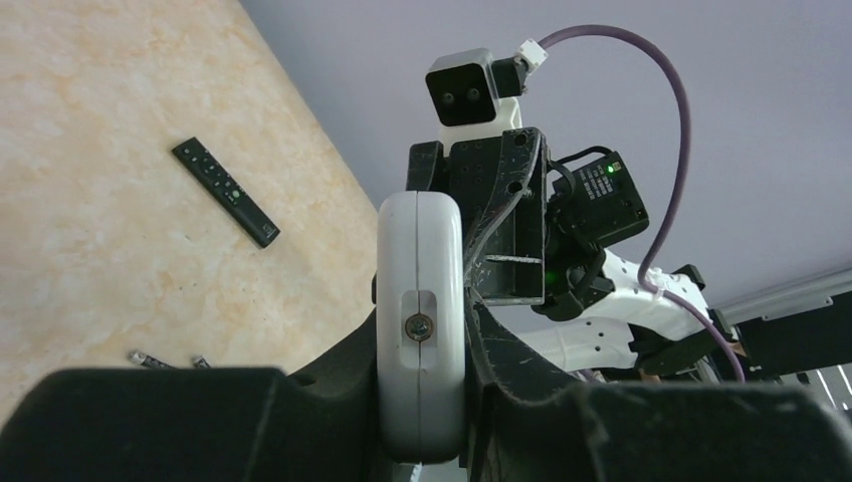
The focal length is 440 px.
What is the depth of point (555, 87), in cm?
70.9
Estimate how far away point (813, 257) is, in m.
0.71
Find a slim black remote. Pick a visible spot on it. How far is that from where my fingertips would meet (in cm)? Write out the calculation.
Where the fingertips would meet: at (433, 297), depth ≈ 14.9 cm
Slim black remote: at (190, 153), depth ≈ 49.8 cm
Ahead = object depth − fingertip depth = 49.8 − 14.9 = 34.9 cm
Right of the fingertips ≈ -28.1 cm
Down from the fingertips ≈ -12.1 cm
Distance = √(ahead² + right² + down²) = √(34.9² + (-28.1)² + (-12.1)²) = 46.4 cm
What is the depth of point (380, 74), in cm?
77.4
